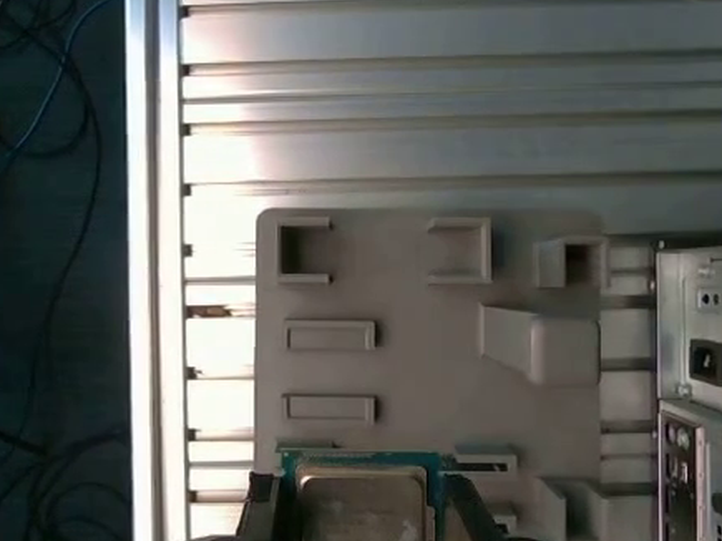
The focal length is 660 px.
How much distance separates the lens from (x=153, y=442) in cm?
41.9

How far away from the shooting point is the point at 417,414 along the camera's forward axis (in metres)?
0.420

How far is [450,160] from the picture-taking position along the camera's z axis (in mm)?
428

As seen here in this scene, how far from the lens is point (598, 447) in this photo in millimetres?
425

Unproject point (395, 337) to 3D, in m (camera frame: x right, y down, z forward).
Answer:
(0.022, 0.042, 0.419)

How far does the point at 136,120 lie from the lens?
420mm

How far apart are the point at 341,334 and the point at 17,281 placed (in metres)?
1.057

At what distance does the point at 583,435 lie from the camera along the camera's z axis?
42.5 cm

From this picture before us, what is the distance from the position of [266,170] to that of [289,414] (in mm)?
156

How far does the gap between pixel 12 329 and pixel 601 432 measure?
1.159m

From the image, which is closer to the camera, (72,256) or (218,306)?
(218,306)

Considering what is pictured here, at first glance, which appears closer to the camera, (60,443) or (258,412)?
(258,412)

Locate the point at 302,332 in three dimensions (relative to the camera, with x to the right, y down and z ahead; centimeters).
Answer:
(-3.6, 3.9, 40.9)

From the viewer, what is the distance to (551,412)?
42.4 cm

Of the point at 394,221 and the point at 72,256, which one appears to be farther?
the point at 72,256

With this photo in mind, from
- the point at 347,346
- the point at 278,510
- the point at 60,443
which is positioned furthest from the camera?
the point at 60,443

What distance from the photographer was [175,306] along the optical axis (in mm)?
422

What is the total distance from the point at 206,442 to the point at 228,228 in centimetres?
14.0

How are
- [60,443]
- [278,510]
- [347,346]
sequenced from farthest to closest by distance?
[60,443] > [347,346] > [278,510]

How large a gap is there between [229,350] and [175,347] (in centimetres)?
3.6

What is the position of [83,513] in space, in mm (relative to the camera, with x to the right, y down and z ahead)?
(-535, 470, 1244)

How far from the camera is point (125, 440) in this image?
124.4cm

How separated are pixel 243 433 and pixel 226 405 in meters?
0.021
